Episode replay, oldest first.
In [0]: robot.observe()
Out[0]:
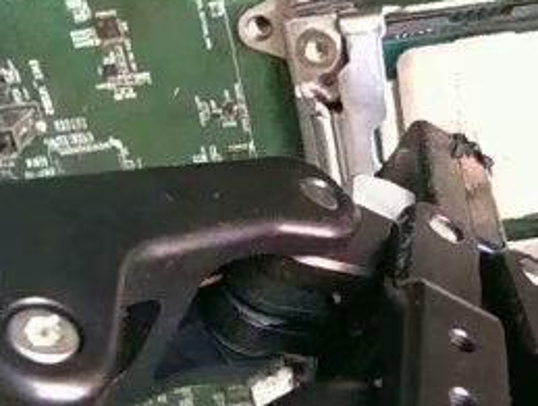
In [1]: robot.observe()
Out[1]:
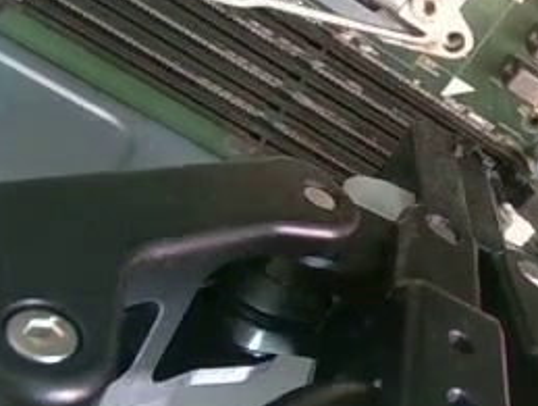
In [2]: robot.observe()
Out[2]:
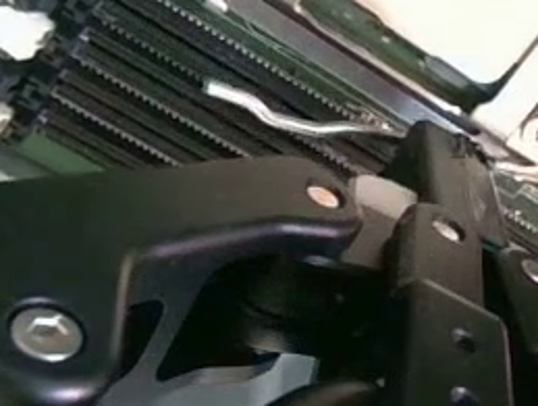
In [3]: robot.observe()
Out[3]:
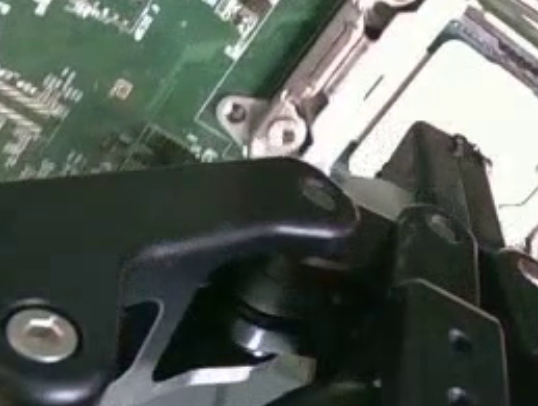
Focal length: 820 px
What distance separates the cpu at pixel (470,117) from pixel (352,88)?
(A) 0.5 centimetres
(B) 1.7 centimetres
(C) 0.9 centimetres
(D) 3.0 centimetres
(D)
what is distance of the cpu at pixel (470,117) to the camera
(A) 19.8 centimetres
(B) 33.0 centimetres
(A)
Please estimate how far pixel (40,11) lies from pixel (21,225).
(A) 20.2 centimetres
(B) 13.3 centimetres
(B)
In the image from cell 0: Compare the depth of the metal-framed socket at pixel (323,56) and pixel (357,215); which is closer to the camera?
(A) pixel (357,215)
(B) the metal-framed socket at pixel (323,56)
(A)
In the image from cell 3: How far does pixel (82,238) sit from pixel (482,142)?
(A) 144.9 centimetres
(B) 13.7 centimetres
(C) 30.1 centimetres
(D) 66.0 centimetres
(B)
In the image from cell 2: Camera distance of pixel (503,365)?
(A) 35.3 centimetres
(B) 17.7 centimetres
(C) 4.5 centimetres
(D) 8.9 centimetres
(D)
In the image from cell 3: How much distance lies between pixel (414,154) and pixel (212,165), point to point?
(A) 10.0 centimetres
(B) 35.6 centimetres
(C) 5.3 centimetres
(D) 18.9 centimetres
(C)
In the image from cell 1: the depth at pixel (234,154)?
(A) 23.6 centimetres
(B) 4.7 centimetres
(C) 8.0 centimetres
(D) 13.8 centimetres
(A)
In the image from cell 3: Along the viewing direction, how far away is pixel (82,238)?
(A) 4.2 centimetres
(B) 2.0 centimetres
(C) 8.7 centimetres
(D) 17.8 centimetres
(C)
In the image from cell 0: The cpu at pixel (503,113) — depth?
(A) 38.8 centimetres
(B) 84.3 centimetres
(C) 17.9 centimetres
(C)
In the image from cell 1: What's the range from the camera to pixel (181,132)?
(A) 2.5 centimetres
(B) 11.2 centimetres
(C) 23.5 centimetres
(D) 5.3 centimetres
(C)
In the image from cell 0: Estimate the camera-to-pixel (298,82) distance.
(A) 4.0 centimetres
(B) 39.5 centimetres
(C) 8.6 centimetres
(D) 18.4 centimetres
(D)
